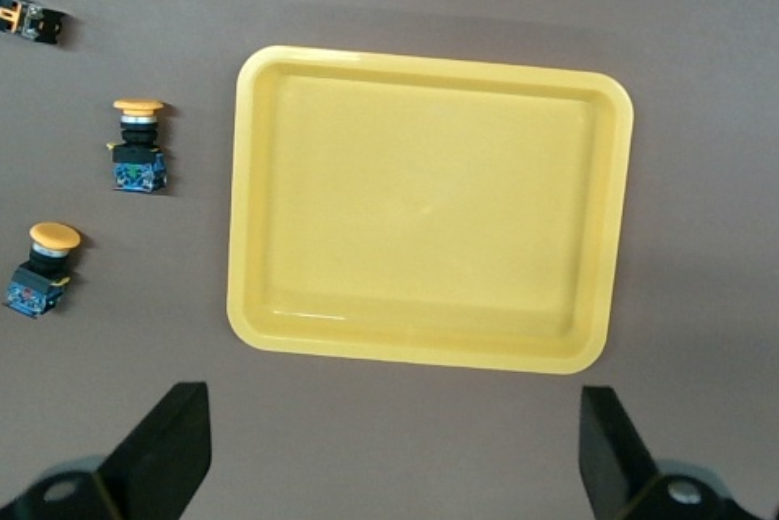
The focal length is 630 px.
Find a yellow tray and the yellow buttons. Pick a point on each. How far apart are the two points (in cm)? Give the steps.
Yellow tray: pixel (427, 206), depth ≈ 56.6 cm
Yellow buttons: pixel (41, 271), depth ≈ 54.8 cm
Offset in the image plane ≈ 34.3 cm
Depth offset = 56.6 - 54.8 = 1.8 cm
Distance = sqrt(offset in the image plane^2 + depth offset^2) = sqrt(34.3^2 + 1.8^2) = 34.3 cm
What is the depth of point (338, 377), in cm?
58.5
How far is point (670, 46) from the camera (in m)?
0.55
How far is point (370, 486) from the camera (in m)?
0.60
